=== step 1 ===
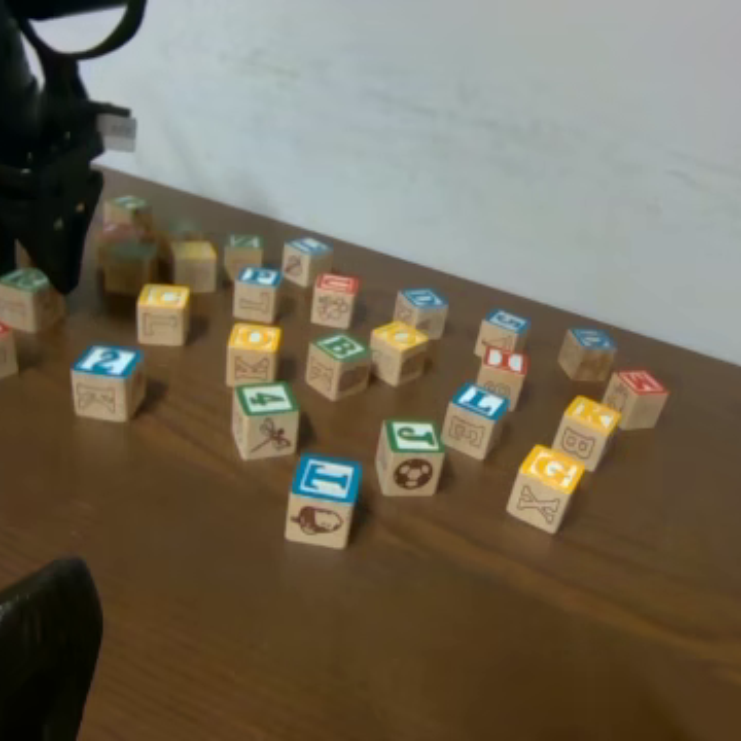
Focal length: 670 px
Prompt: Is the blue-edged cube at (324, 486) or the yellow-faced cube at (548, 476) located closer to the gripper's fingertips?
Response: the blue-edged cube

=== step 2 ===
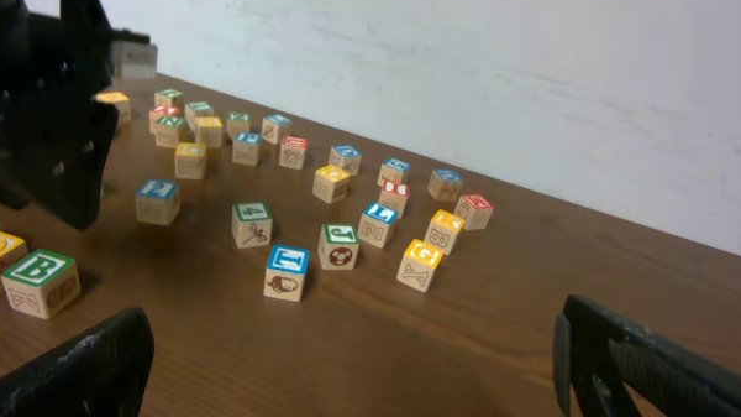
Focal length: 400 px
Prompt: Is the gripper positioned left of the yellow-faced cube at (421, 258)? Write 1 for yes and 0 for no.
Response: 1

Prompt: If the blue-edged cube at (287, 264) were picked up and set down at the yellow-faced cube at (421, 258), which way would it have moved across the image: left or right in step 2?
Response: right

